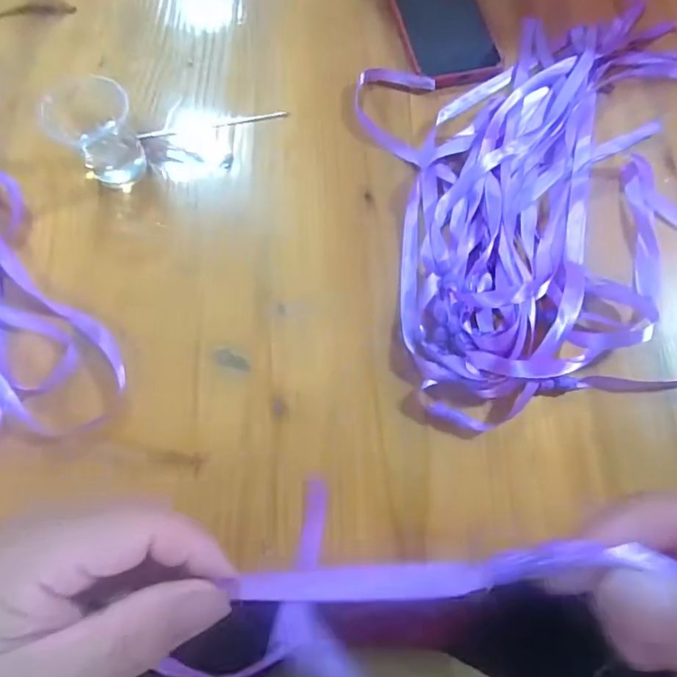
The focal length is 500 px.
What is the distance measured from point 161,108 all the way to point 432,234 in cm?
21.4

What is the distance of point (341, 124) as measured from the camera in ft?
1.174

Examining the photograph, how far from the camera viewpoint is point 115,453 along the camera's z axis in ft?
0.908

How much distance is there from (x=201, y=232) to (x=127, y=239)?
4.6cm

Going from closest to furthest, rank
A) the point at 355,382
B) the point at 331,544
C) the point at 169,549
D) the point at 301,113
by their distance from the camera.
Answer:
the point at 169,549 < the point at 331,544 < the point at 355,382 < the point at 301,113

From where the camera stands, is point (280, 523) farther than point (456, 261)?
No

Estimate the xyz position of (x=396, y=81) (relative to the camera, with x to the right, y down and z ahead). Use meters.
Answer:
(0.043, -0.192, 0.369)

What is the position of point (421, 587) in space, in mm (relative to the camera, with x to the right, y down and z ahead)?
(25, 74, 149)

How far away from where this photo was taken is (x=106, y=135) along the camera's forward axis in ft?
1.073

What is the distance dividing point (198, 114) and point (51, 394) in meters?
0.213

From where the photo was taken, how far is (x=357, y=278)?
318 mm

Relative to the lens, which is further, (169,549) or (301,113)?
(301,113)

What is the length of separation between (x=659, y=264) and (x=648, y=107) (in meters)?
0.140

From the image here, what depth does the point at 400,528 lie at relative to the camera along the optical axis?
264mm

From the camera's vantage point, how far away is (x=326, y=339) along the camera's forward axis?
0.998ft

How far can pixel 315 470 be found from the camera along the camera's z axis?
0.277m

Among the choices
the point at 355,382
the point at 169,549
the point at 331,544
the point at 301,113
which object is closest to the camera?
the point at 169,549

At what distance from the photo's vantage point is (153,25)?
0.395m

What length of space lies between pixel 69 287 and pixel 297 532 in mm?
199

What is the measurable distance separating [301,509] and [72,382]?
150 millimetres

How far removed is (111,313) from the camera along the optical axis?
30.3cm

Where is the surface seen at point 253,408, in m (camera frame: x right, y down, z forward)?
(-0.049, 0.040, 0.292)

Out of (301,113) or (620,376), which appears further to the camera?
(301,113)
